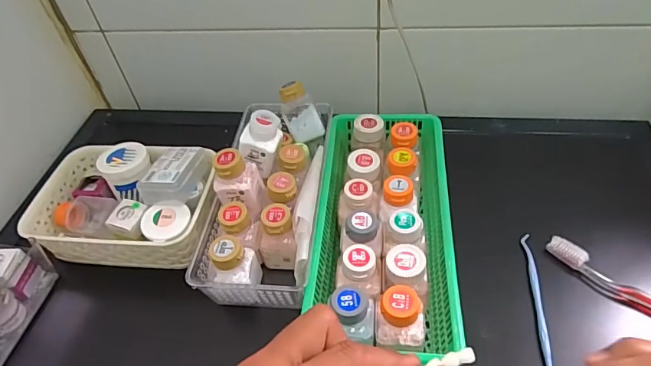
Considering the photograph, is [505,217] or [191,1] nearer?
[505,217]

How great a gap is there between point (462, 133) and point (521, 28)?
15.2 cm

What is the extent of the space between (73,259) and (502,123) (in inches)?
21.94

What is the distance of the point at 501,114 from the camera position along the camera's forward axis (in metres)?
0.62

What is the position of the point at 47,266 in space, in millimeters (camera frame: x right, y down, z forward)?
(-310, 94, 489)

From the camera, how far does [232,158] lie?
0.44m

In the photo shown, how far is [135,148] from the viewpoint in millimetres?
513

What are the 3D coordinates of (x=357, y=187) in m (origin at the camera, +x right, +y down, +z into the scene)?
(0.032, 0.005, 0.444)

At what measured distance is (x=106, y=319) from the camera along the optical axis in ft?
1.72

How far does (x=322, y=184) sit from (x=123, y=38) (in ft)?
1.43

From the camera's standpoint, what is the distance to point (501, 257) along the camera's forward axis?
1.852 feet

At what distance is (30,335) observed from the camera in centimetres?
45.0

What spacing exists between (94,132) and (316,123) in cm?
36.6

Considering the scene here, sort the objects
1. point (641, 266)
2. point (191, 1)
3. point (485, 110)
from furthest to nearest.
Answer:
1. point (191, 1)
2. point (485, 110)
3. point (641, 266)

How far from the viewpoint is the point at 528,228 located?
1.845 ft

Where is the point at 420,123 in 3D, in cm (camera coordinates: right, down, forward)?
(11.8, -7.3, 54.1)

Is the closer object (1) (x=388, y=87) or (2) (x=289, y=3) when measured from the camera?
(1) (x=388, y=87)

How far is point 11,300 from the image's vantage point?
0.43 m

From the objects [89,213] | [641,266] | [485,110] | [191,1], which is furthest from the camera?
[191,1]

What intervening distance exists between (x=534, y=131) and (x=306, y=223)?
0.35 meters

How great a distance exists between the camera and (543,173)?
0.57 metres

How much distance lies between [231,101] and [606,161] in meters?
0.61

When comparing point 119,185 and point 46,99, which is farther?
point 46,99
